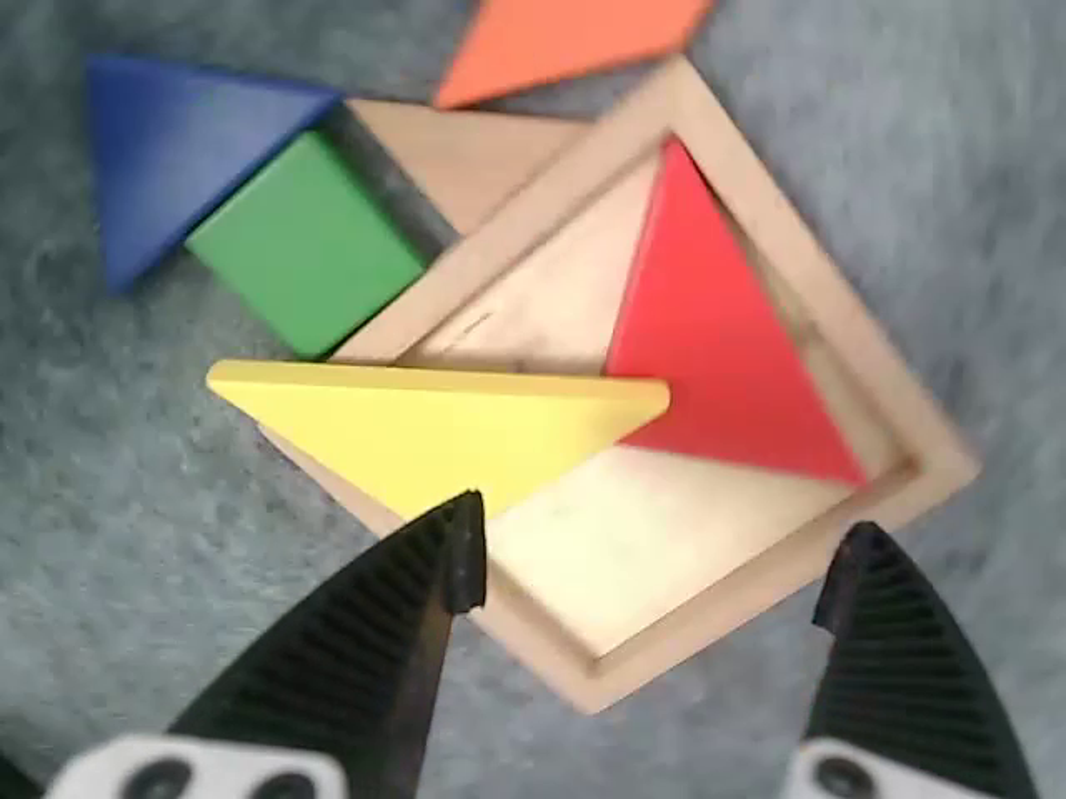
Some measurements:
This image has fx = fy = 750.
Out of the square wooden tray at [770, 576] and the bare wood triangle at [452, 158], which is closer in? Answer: The bare wood triangle.
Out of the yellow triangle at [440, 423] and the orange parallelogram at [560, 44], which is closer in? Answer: The orange parallelogram.
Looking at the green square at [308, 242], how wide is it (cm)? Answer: Around 3.8 cm.
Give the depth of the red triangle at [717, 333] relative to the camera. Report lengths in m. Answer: Around 0.176 m.
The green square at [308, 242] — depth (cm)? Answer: Around 16.5 cm.
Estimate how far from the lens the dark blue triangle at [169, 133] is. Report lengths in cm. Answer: Around 15.7 cm.
